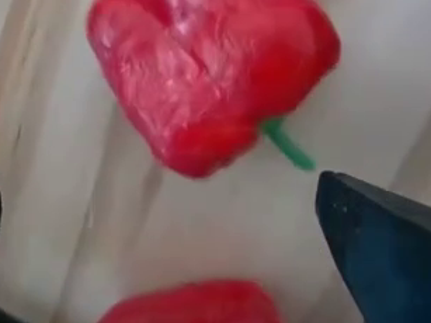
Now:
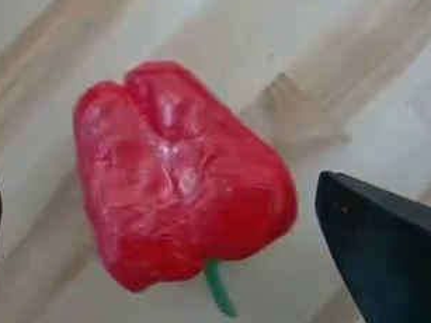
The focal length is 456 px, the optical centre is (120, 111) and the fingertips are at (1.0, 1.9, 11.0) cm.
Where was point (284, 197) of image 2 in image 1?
[315, 33]
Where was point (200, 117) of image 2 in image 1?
out of view
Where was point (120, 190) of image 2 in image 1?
[150, 88]
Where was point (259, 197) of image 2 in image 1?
[284, 40]
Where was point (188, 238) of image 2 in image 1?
[229, 109]
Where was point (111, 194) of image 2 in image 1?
[143, 95]
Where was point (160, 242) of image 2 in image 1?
[203, 123]
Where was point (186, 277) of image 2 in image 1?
[245, 147]
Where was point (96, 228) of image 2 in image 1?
[143, 133]
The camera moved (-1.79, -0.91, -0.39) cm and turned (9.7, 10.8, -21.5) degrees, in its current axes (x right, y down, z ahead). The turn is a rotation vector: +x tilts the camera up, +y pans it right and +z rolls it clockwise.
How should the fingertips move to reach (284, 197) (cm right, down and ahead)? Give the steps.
Same point in image 1: (315, 33)
Lens distortion: small
Corrected for the turn = (315, 33) rotated by (-9.7, -10.8, 21.5) degrees = (221, 168)
Shift in x = 221 − 284 = -63 px
Pixels from centre = 221 − 120 = 101 px
Depth = (focal length × move right − pixels from centre × move ahead) ÷ shift = (456 × (-1.79) − 101 × (-0.39)) ÷ (-63) = (-816.24 − (-39.39)) ÷ (-63) = -776.85 ÷ (-63) = 12.3 cm
Right of the camera = (x − centre x) × depth ÷ focal length = (284 − 120) × 12.3 ÷ 456 = 4.4 cm
Down from the camera = (y − centre y) × depth ÷ focal length = (197 − 111) × 12.3 ÷ 456 = 2.3 cm
From the fingertips = (right, down, depth) − fingertips = (4.4, 2.3, 12.3) − (1.0, 1.9, 11.0) = (3.4, 0.4, 1.3) cm
Between the fingers? maybe
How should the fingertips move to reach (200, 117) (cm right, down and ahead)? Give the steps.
Same point in image 1: out of view, so can't triangulate
Estimated depth ≈ 13.6 cm
Right of the camera = (x − centre x) × depth ÷ focal length = (200 − 120) × 13.6 ÷ 456 = 2.4 cm
Down from the camera = (y − centre y) × depth ÷ focal length = (117 − 111) × 13.6 ÷ 456 = 0.2 cm
From the fingertips = (right, down, depth) − fingertips = (2.4, 0.2, 13.6) − (1.0, 1.9, 11.0) = (1.4, -1.7, 2.6) cm
Between the fingers? no
